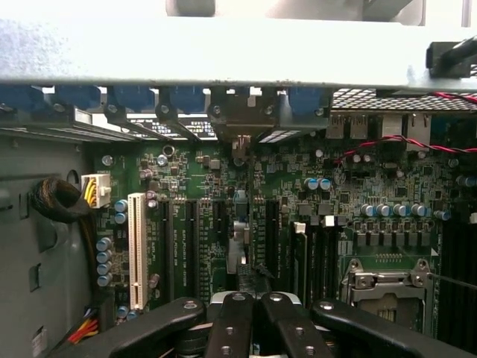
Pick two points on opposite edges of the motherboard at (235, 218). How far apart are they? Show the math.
Actual span ≈ 27.1 cm
Edges: (97, 212), (440, 227)
Span in pixels = √((440 - 97)² + (227 - 212)²) = 343 px
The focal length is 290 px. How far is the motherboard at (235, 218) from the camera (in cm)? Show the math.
Depth = focal length · actual span / span in pixels = 290 · 27.1 / 343 = 22.9 cm
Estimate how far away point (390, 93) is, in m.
0.09
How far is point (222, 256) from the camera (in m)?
0.23
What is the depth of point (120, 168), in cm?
22.2
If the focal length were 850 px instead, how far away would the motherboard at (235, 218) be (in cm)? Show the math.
Depth = focal length · actual span / span in pixels = 850 · 27.1 / 343 = 67.2 cm
